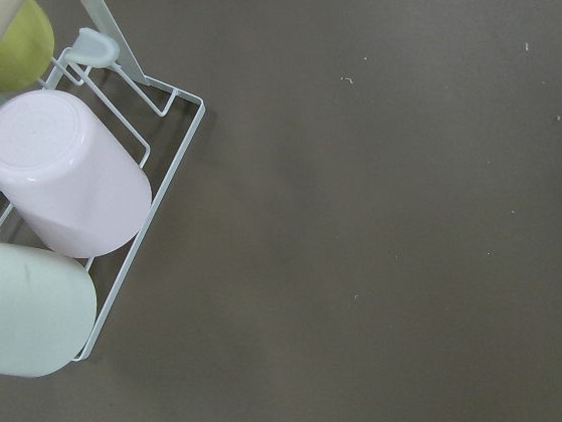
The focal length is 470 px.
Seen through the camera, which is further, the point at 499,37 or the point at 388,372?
the point at 499,37

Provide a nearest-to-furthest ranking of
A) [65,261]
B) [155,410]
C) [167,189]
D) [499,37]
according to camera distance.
[65,261] → [155,410] → [167,189] → [499,37]

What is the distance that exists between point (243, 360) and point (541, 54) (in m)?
0.373

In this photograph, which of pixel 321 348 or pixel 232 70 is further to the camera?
pixel 232 70

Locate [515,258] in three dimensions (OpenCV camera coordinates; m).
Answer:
(0.190, 0.039, 0.385)

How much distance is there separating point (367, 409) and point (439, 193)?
0.596 feet

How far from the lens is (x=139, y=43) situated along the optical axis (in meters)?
0.414

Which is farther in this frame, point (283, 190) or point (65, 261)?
point (283, 190)

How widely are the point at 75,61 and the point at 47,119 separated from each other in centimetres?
3.5

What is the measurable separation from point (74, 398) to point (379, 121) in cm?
33.0

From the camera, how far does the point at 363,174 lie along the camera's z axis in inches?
15.56

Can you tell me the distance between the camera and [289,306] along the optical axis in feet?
1.213

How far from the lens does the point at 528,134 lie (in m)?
0.408

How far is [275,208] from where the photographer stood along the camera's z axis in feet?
1.267

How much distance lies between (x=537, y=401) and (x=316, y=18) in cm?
36.5

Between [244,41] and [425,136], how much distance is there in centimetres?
18.0

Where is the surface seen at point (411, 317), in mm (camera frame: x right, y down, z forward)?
(102, 83, 372)

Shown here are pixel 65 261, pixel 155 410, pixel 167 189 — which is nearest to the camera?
pixel 65 261

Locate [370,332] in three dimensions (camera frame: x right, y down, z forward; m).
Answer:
(0.070, 0.094, 0.368)

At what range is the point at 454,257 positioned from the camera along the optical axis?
15.08 inches

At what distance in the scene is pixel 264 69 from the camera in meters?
0.413

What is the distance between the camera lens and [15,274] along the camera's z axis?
22.2cm

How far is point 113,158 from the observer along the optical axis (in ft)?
0.828
